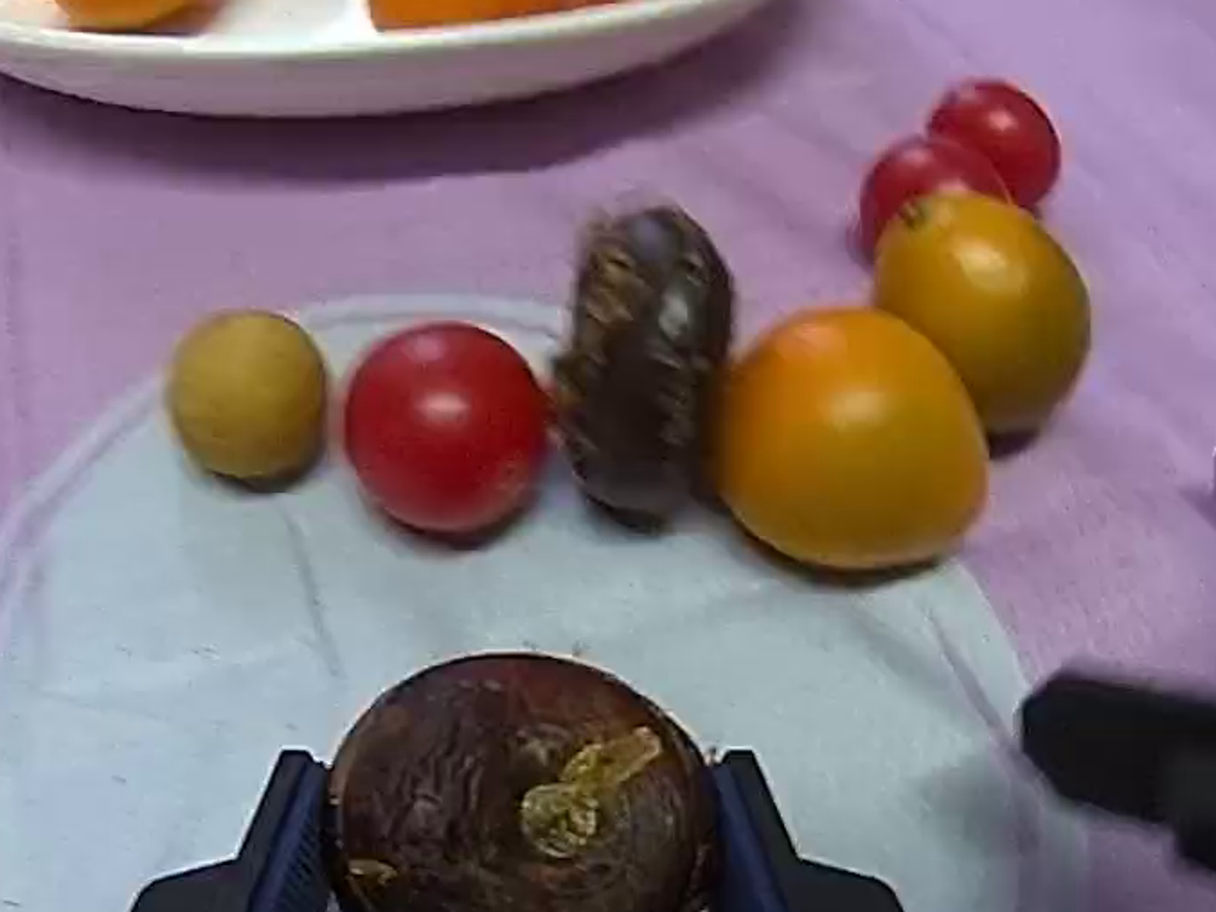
With x increasing toward the image's left edge, which of the small yellow fruit at (243, 371) or the dark brown fruit at (524, 849) has the larger x?
the small yellow fruit

Looking from the camera, where would a wedge on the dark brown fruit at (524, 849) stop it from drifting sideways into the small yellow fruit at (243, 371), left or right?
left

